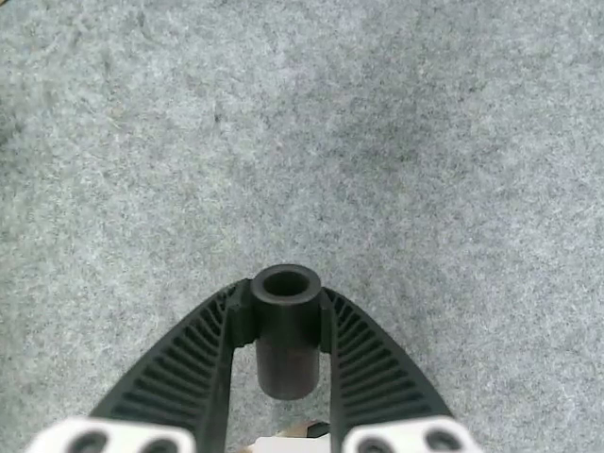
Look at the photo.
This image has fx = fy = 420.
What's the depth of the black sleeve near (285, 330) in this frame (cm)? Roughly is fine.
I'd estimate 12 cm.
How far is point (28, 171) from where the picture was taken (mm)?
Roughly 244 mm from the viewpoint.
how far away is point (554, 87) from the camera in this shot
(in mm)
It's roughly 245 mm from the lens.
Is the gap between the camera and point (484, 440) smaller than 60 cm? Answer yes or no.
yes
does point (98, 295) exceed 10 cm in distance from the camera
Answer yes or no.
yes
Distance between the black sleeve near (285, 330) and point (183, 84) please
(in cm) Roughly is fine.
I get 18 cm.
